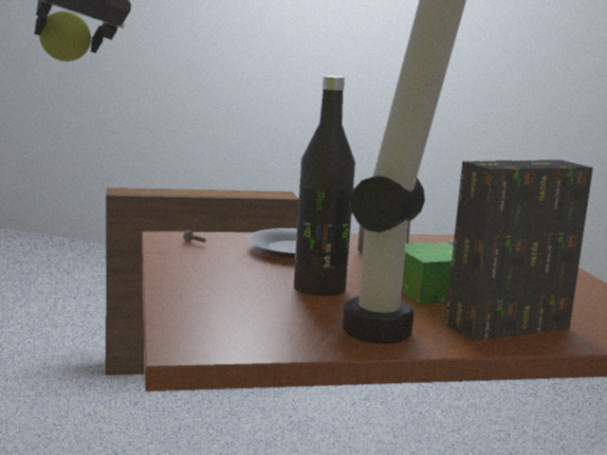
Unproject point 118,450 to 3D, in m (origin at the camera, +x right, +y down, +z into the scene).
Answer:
(-0.547, 0.659, 2.395)

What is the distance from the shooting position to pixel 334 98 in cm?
108.9

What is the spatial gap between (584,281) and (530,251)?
33.3 cm

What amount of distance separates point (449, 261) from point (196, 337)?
378 millimetres

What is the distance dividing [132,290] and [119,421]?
1.560 ft

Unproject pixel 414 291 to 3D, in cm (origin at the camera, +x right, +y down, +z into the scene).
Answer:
(15.6, 9.0, 113.3)

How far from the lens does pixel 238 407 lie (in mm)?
2715

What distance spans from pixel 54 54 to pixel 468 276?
2.186 feet

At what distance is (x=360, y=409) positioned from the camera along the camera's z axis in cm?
274.7

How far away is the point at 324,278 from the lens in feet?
3.688

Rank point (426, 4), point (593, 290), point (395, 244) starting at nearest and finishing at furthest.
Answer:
point (426, 4) → point (395, 244) → point (593, 290)

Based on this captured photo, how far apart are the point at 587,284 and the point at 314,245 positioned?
46.0 centimetres

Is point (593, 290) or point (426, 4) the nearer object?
point (426, 4)

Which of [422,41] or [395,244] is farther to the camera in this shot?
[395,244]

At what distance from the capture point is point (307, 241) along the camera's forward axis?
3.670 ft

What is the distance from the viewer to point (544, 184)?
3.228ft

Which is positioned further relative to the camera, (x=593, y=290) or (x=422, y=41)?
(x=593, y=290)

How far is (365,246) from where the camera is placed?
0.971 m

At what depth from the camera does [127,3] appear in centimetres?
112.3

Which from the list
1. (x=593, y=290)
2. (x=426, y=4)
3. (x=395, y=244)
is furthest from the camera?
(x=593, y=290)

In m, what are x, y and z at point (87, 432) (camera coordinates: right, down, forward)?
(-0.662, 0.630, 2.489)

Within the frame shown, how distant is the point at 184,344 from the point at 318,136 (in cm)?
34.7

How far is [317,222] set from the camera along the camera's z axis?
110.7 centimetres
